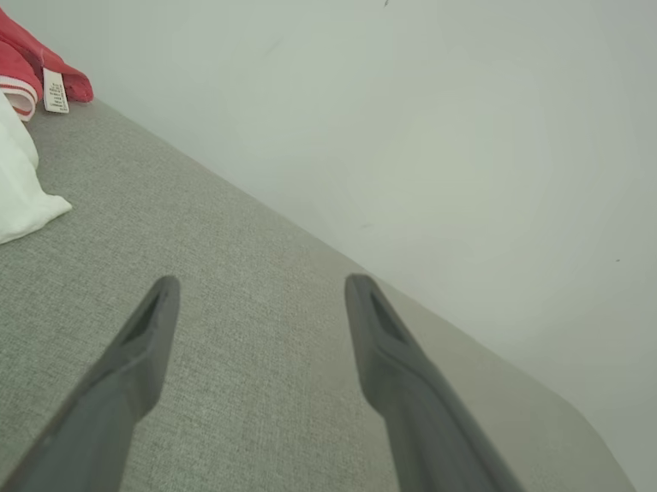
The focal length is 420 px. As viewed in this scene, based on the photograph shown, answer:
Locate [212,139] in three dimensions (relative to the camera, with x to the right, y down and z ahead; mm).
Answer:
(-161, -149, 574)

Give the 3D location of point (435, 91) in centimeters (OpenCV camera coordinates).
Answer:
(13.7, -20.3, 58.9)

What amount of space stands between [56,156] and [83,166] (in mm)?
19

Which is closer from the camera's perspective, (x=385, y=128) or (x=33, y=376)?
(x=33, y=376)

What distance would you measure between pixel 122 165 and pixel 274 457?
0.248 metres

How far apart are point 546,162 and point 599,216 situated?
0.140m

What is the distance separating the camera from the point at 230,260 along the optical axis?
31.6cm

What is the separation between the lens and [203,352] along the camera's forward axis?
0.230 m

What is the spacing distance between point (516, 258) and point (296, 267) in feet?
1.580

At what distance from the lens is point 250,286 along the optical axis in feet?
1.006

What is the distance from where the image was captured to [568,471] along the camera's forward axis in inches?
18.35

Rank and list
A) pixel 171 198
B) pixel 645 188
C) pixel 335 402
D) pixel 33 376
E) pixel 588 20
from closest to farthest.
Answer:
pixel 33 376, pixel 335 402, pixel 171 198, pixel 588 20, pixel 645 188

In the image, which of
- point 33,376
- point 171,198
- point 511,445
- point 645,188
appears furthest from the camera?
point 645,188

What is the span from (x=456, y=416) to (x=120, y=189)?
0.287m

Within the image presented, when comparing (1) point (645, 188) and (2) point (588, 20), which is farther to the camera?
(1) point (645, 188)

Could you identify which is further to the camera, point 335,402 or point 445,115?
point 445,115

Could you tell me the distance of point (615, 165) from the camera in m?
0.674

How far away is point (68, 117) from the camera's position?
321 mm

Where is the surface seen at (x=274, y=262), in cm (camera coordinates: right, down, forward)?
(-4.7, 1.4, 36.2)

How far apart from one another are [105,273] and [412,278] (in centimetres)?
57.3

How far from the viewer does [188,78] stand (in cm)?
53.2

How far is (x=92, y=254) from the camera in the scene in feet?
0.738

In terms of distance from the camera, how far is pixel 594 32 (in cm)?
58.1
